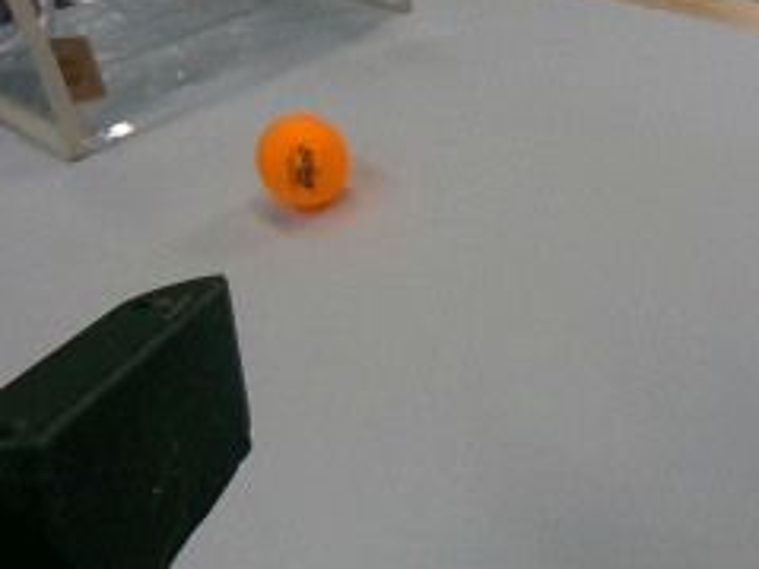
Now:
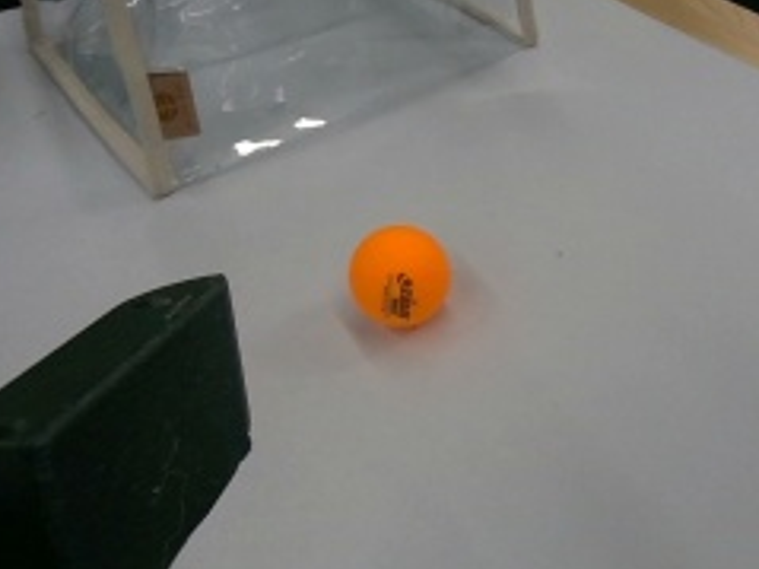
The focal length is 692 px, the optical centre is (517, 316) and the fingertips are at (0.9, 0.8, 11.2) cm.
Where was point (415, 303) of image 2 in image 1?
[318, 173]
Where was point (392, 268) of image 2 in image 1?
[292, 144]
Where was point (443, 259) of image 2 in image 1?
[339, 140]
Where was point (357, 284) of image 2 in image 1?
[264, 169]
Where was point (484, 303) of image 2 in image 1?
[386, 184]
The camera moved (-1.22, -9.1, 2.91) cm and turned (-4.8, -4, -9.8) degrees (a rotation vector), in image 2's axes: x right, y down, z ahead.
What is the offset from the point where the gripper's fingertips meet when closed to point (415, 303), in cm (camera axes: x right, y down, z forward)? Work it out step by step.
Same point in image 1: (318, 173)
Lens distortion: small
Corrected for the turn = (318, 173) rotated by (4.8, 4, 9.8) degrees = (397, 86)
Shift in y = 86 - 303 = -217 px
Pixels from centre = 86 - 316 = -230 px
Depth = (focal length * move down - pixels from centre * move ahead) / shift = (692 * (-9.1) - (-230) * 2.91) / (-217) = (-6297.2 - (-669.3)) / (-217) = -5627.9 / (-217) = 25.9 cm
Right of the camera = (x - centre x) * depth / focal length = (415 - 517) * 25.9 / 692 = -3.8 cm
Down from the camera = (y - centre y) * depth / focal length = (303 - 316) * 25.9 / 692 = -0.5 cm
From the fingertips = (right, down, depth) - fingertips = (-3.8, -0.5, 25.9) - (0.9, 0.8, 11.2) = (-4.7, -1.3, 14.7) cm
Between the fingers? no
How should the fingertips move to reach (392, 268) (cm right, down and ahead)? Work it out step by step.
Same point in image 1: (292, 144)
Lens distortion: small
Corrected for the turn = (292, 144) rotated by (4.8, 4, 9.8) degrees = (376, 53)
Shift in y = 53 - 268 = -215 px
Pixels from centre = 53 - 316 = -263 px
Depth = (focal length * move down - pixels from centre * move ahead) / shift = (692 * (-9.1) - (-263) * 2.91) / (-215) = (-6297.2 - (-765.33)) / (-215) = -5531.87 / (-215) = 25.7 cm
Right of the camera = (x - centre x) * depth / focal length = (392 - 517) * 25.7 / 692 = -4.6 cm
Down from the camera = (y - centre y) * depth / focal length = (268 - 316) * 25.7 / 692 = -1.8 cm
From the fingertips = (right, down, depth) - fingertips = (-4.6, -1.8, 25.7) - (0.9, 0.8, 11.2) = (-5.5, -2.6, 14.5) cm
Between the fingers? no
